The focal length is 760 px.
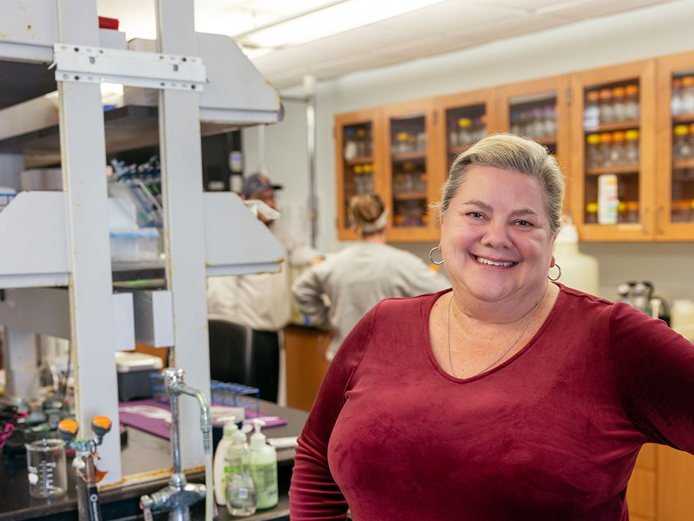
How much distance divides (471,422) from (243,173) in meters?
4.69

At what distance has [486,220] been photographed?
1311 mm

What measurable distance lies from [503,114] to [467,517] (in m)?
3.03

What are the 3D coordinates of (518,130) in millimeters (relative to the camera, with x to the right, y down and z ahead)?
(883, -671, 3890)

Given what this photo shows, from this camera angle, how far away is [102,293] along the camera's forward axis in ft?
5.34

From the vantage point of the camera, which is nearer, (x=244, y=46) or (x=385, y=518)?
(x=385, y=518)

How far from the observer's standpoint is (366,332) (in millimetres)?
1481

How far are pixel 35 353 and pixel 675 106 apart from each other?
2.76 metres

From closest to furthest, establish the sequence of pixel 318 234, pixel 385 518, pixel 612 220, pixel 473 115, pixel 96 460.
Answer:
pixel 385 518 < pixel 96 460 < pixel 612 220 < pixel 473 115 < pixel 318 234

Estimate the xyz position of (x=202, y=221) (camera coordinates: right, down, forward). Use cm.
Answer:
(-33, -9, 174)

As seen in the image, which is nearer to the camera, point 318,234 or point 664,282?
point 664,282

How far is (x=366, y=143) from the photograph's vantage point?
4741 millimetres

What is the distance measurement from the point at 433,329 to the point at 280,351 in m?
3.17

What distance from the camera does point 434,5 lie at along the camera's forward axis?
337 cm

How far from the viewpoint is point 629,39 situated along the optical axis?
147 inches

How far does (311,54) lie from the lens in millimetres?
4431

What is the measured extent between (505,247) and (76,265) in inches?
35.1

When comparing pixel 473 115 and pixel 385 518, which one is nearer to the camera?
pixel 385 518

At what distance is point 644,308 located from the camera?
351cm

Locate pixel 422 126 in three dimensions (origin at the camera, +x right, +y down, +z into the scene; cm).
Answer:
(44, -78, 441)

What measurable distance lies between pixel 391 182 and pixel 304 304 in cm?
104

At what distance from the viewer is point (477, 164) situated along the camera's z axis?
133 cm

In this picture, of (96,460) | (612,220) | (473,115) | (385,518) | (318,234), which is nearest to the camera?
(385,518)
